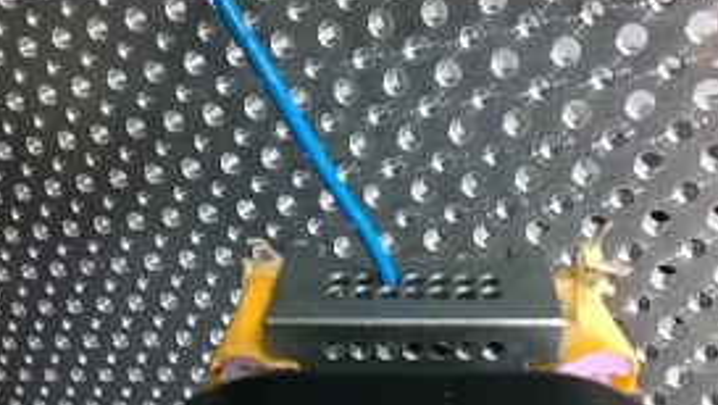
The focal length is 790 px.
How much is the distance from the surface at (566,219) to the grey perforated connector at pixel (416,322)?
17.3 cm
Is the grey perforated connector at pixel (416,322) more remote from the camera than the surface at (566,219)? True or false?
False
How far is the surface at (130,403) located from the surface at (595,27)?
30.0 cm
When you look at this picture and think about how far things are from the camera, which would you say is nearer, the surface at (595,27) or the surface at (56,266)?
The surface at (595,27)
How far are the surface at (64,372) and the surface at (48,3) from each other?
19.6 cm
